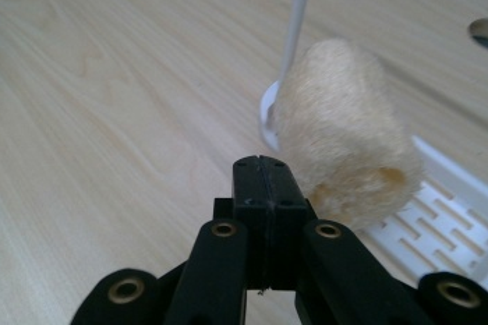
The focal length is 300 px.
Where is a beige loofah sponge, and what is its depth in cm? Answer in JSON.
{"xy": [349, 152], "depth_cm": 13.1}
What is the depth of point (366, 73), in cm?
14.7
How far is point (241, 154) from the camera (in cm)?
19.9
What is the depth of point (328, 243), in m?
0.065
